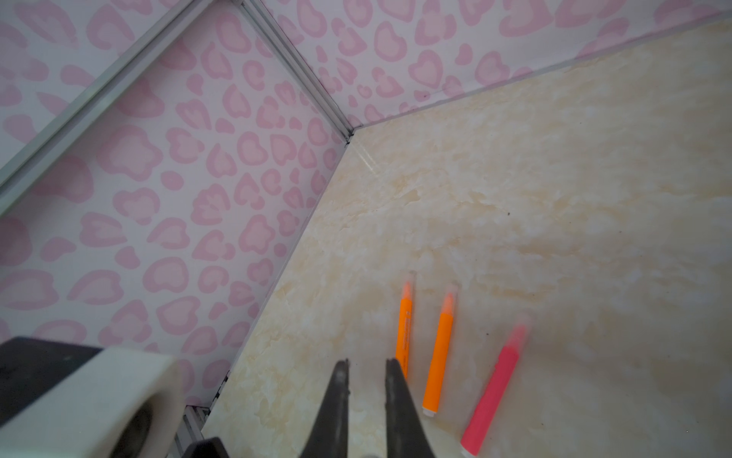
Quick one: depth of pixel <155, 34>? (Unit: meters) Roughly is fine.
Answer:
about 0.43 meters
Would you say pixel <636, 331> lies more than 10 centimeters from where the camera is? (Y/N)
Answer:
Y
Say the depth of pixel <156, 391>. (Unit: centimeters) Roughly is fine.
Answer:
about 7 centimeters
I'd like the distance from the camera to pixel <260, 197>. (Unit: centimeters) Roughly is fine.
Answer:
about 62 centimeters
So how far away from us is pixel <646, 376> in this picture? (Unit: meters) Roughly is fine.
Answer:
about 0.20 meters
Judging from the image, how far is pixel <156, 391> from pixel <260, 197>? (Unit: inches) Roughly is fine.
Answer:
about 23 inches
